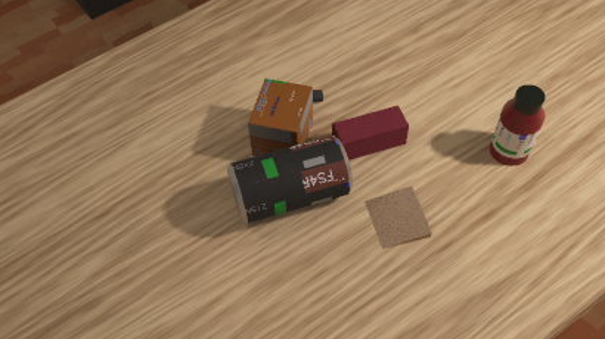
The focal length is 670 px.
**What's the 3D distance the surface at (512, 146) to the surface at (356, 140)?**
170 millimeters

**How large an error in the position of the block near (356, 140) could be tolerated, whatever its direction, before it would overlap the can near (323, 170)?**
7 millimeters

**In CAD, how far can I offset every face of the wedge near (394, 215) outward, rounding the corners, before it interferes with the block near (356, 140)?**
57 millimeters

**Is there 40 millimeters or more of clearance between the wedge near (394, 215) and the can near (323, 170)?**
no

